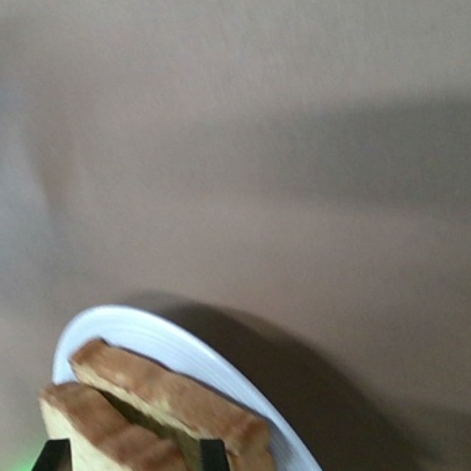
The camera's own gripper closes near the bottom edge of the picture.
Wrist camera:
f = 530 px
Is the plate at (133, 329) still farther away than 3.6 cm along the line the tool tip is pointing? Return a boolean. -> true
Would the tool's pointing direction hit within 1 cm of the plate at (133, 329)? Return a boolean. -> false
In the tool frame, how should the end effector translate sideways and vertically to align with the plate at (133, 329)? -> left: 0.5 cm, up: 2.5 cm
